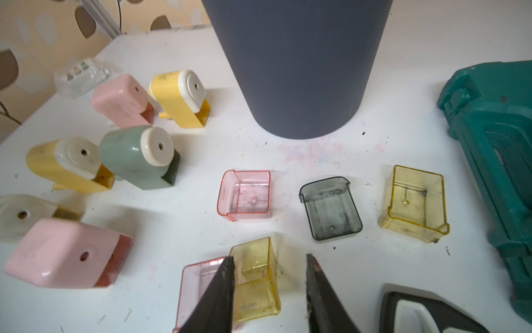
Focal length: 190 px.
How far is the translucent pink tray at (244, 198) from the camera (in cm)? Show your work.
Physical size ≈ 6.7 cm
Edges: (219, 195), (271, 195)
Size in pixels = 271 − 219 = 52 px
Depth = focal length × physical size / size in pixels = 190 × 6.7 / 52 = 24.5 cm
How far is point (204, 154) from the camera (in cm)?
30.7
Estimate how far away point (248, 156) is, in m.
0.287
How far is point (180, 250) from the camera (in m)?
0.234
